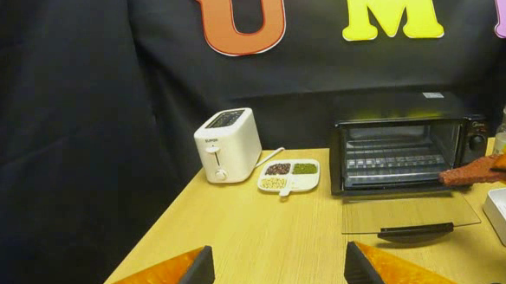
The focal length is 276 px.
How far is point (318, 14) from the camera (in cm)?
76.6
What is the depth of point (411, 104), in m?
0.573
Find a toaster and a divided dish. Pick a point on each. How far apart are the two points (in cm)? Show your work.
Toaster: pixel (227, 144), depth: about 63.2 cm
Divided dish: pixel (289, 175), depth: about 67.3 cm
Offset in the image plane: about 17.1 cm
Depth offset = 67.3 - 63.2 = 4.1 cm
Straight-line distance = sqrt(offset in the image plane^2 + depth offset^2) = sqrt(17.1^2 + 4.1^2) = 17.6 cm
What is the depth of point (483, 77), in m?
0.735
